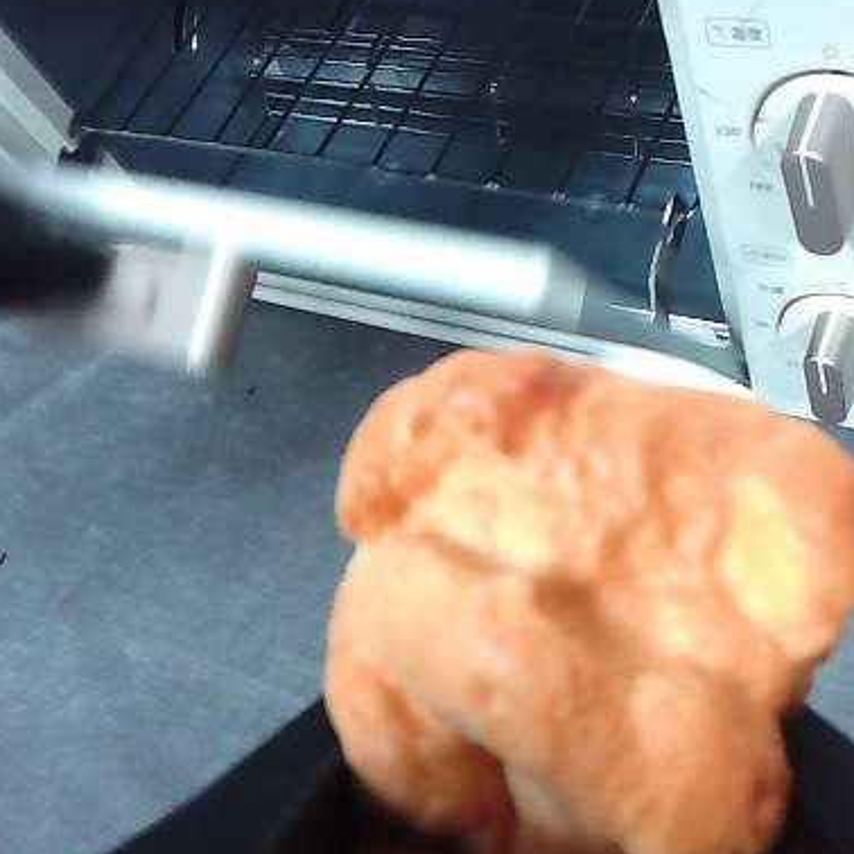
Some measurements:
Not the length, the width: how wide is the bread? ~45 mm.
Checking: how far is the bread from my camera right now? ~93 mm.
